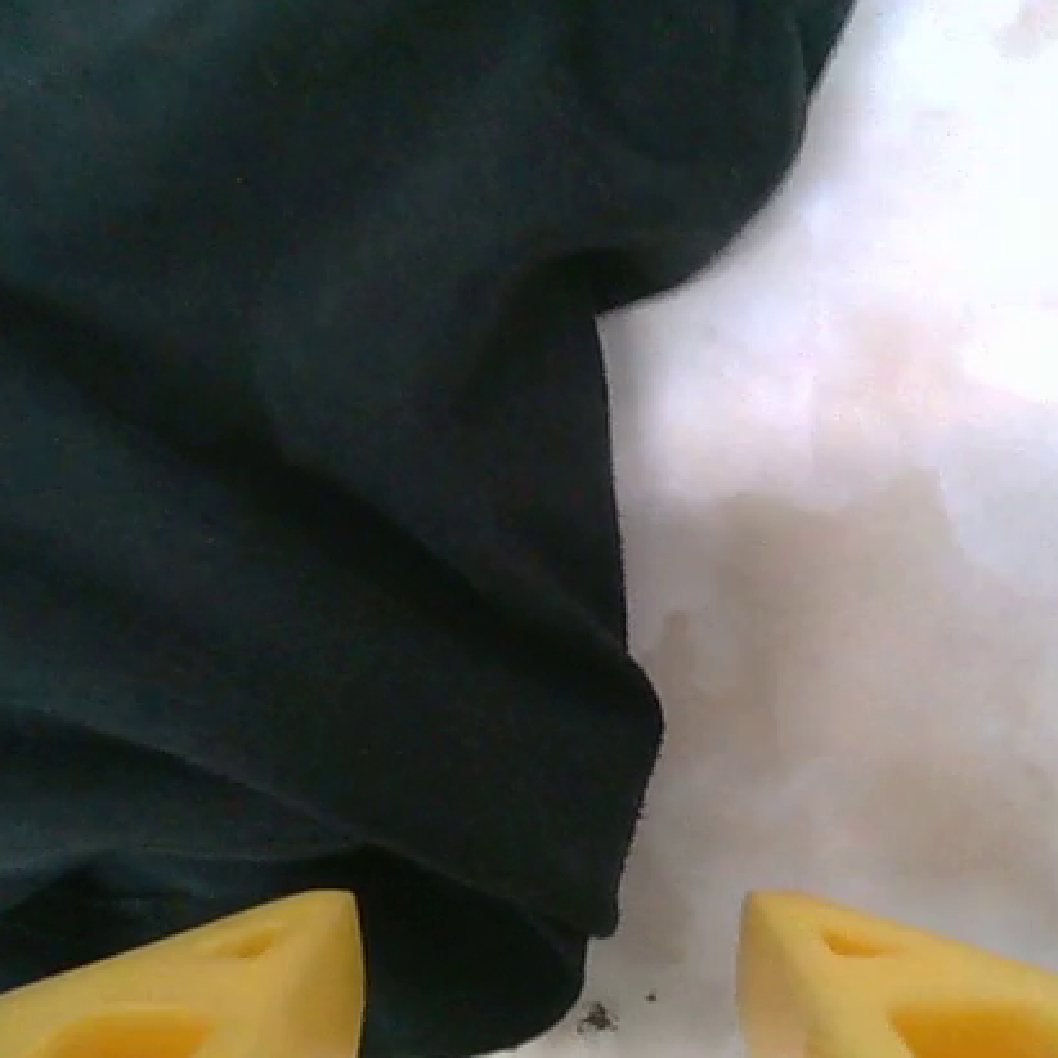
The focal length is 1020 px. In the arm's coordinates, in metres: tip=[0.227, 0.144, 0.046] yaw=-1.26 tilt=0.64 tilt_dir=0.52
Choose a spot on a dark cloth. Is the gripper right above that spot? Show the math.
Dark cloth: at (176, 588)
Spot straight below the gripper: (581, 902)
Gap right in the image ≈ -0.044 m
Gap up in the image ≈ 0.036 m
Image right, in the arm's axes = (cos(yaw), sin(yaw)) = (cos(-1.26), sin(-1.26)) = (0.306, -0.952)
Image up, in the arm's axes = (-sin(yaw), cos(yaw)) = (0.952, 0.306)
Move = gap right * image right + gap up * image up = -0.044 * (0.306, -0.952) + 0.036 * (0.952, 0.306) = (0.021, 0.053) m
New position = tip + move = (0.227, 0.144) + (0.021, 0.053) = (0.248, 0.197) m
Length of the move = sqrt(0.021^2 + 0.053^2) = 0.057 m
Lined up (within 0.02 m)? 0.057 >= 0.02, so no
